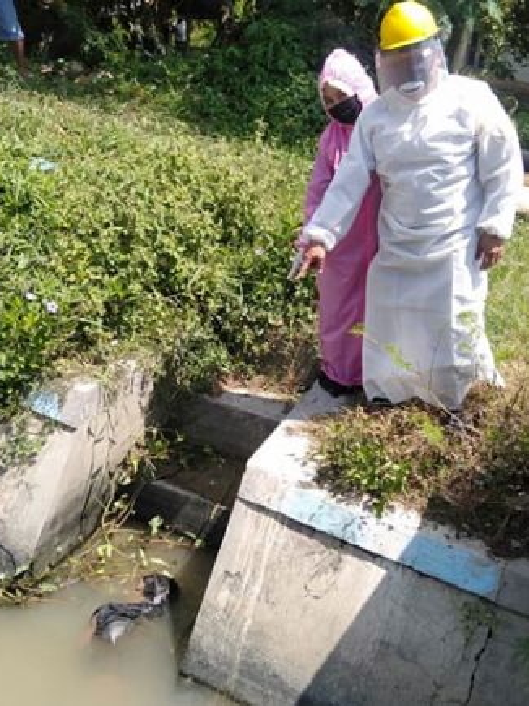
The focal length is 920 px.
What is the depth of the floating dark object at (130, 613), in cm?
369.0
